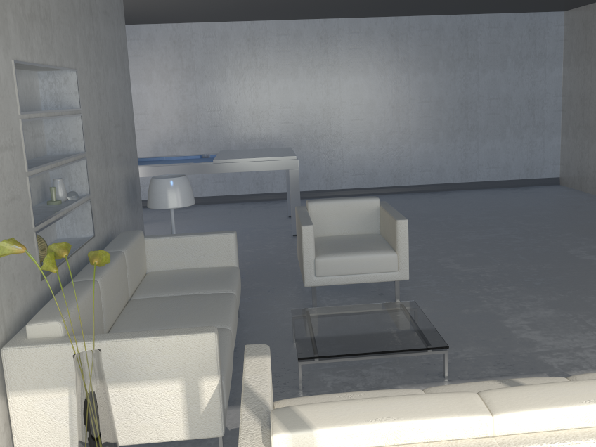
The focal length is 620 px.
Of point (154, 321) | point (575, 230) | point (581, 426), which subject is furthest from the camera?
point (575, 230)

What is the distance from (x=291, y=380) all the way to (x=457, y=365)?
0.90m

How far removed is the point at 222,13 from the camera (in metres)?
7.63

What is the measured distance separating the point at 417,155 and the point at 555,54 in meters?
2.46

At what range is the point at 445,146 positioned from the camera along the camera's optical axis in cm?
897

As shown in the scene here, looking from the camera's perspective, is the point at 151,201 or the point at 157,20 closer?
the point at 151,201

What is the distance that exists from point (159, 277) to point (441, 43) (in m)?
6.23

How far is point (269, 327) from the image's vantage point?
4.07 metres

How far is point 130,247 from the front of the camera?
146 inches

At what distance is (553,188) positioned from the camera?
29.1 feet

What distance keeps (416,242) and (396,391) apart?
3890mm

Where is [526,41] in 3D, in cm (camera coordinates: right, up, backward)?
(327, 261, -873)

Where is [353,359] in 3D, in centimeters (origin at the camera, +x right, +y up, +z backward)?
(28, -69, -318)

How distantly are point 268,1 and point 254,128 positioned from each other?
2.27 m

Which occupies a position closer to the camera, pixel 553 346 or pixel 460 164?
pixel 553 346

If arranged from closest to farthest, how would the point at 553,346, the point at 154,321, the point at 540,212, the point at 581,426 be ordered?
1. the point at 581,426
2. the point at 154,321
3. the point at 553,346
4. the point at 540,212

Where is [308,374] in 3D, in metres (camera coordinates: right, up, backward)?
(0.06, -0.81, -3.36)

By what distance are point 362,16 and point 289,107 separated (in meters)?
1.60

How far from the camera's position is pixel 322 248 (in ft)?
14.8

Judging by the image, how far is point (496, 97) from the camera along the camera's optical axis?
8.86m

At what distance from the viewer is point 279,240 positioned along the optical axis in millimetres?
6518

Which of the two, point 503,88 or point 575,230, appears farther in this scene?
point 503,88

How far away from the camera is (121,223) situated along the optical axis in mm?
4518
